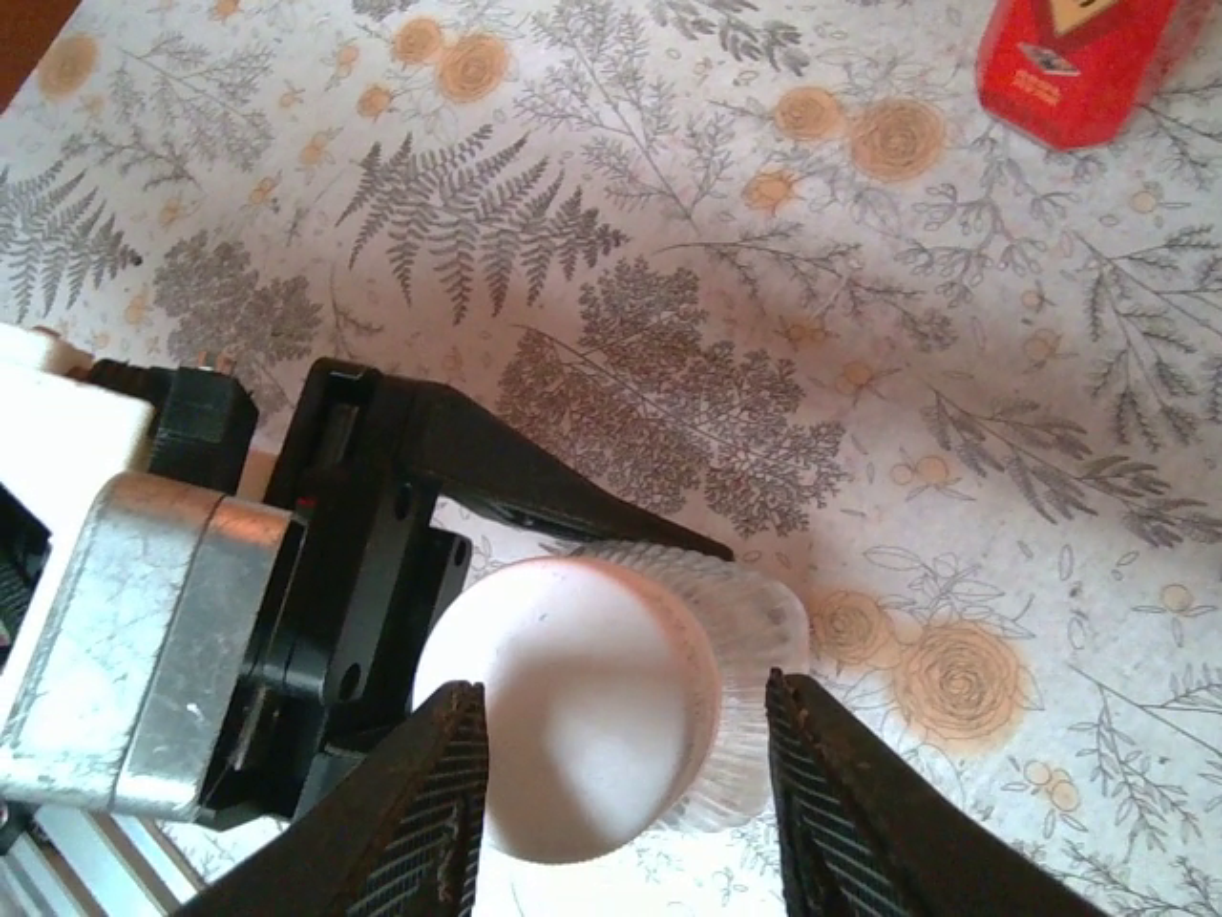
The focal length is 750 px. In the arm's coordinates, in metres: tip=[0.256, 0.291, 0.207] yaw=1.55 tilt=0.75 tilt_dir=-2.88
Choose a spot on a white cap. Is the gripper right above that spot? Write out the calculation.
White cap: at (583, 717)
Where the gripper would land: (629, 714)
Error right in the image ≈ -0.005 m
Error up in the image ≈ 0.000 m
Image right, in the arm's axes = (cos(yaw), sin(yaw)) = (cos(1.55), sin(1.55)) = (0.021, 1.000)
Image up, in the arm's axes = (-sin(yaw), cos(yaw)) = (-1.000, 0.021)
Move = error right · image right + error up · image up = -0.005 · (0.021, 1.000) + 0.000 · (-1.000, 0.021) = (0.000, -0.005) m
Goal = tip + move = (0.256, 0.291) + (0.000, -0.005) = (0.256, 0.286) m
Length of the move = √(0.000² + (-0.005)²) = 0.005 m
Lined up (within 0.02 m)? 0.005 < 0.02, so yes
